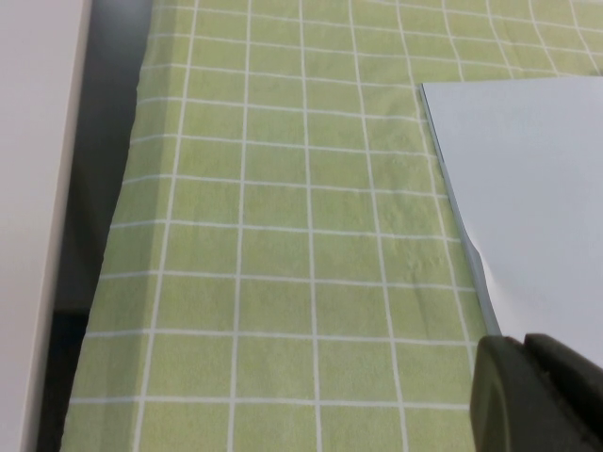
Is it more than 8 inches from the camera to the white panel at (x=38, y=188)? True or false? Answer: True
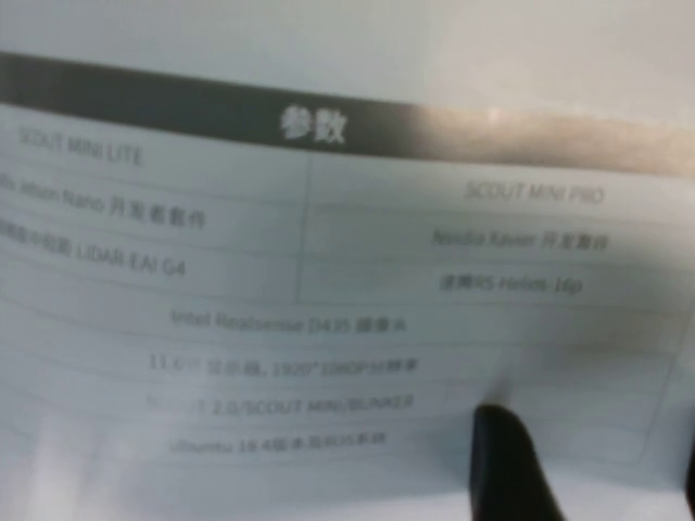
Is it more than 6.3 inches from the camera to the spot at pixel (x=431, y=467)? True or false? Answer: False
